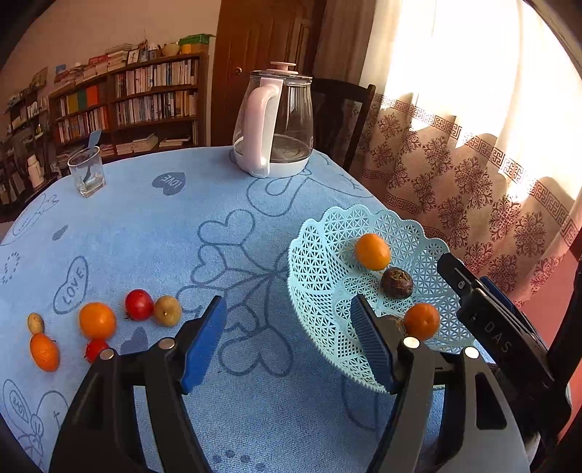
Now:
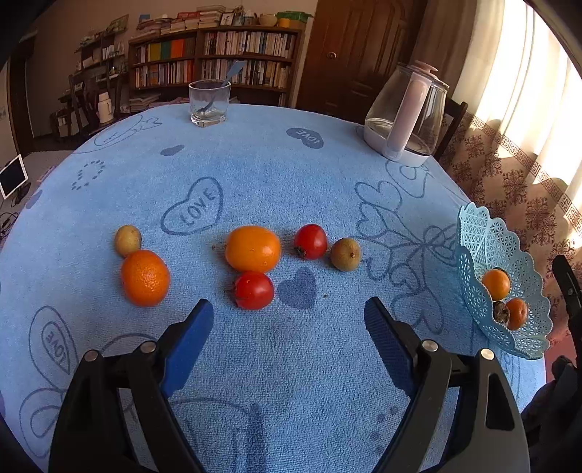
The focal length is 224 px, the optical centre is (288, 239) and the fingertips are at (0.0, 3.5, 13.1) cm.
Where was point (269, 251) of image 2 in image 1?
[101, 321]
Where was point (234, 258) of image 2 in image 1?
[85, 330]
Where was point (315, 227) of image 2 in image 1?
[138, 292]
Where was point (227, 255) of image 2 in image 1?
[83, 328]
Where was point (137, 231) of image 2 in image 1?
[38, 317]
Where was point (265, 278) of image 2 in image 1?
[100, 344]
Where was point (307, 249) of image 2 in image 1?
[132, 313]
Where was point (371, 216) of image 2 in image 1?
[209, 258]
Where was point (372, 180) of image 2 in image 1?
[221, 214]
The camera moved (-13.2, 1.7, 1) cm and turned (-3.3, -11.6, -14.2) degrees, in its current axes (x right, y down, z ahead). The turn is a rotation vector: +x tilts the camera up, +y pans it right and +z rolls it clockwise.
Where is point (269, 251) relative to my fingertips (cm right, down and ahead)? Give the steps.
Same point in image 1: (101, 321)
Lens distortion: too large to triangulate
Depth by eye ≈ 15.6 cm
Right of the camera = (x - centre x) * depth / focal length = (269 - 288) * 15.6 / 224 = -1.3 cm
Down from the camera = (y - centre y) * depth / focal length = (251 - 239) * 15.6 / 224 = 0.8 cm
Offset = (right, down, depth) - fingertips = (-1.3, 0.8, 15.6) - (0.0, 3.5, 13.1) = (-1.3, -2.7, 2.5) cm
Is that point where the fingertips would close? no
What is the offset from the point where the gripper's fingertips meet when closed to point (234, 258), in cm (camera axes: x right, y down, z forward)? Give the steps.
Same point in image 1: (85, 330)
Lens distortion: too large to triangulate
Depth by eye ≈ 15.4 cm
Right of the camera = (x - centre x) * depth / focal length = (234 - 288) * 15.4 / 224 = -3.7 cm
Down from the camera = (y - centre y) * depth / focal length = (258 - 239) * 15.4 / 224 = 1.3 cm
Offset = (right, down, depth) - fingertips = (-3.7, 1.3, 15.4) - (0.0, 3.5, 13.1) = (-3.7, -2.2, 2.3) cm
Is that point where the fingertips would close? no
